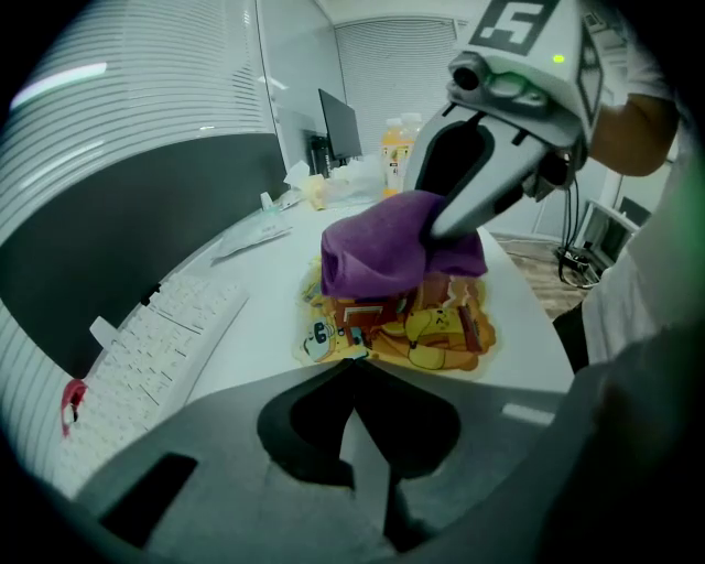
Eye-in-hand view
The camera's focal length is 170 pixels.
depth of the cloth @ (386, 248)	3.7 inches
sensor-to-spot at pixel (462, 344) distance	4.3 inches
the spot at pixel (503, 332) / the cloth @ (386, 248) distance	5.0 inches
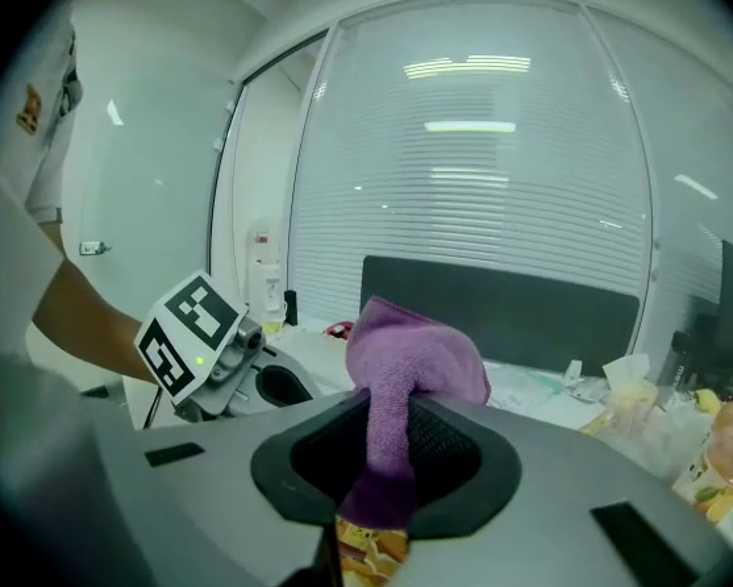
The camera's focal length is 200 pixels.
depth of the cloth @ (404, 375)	3.9 inches
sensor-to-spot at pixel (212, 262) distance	51.2 inches
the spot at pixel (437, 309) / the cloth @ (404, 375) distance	17.8 inches
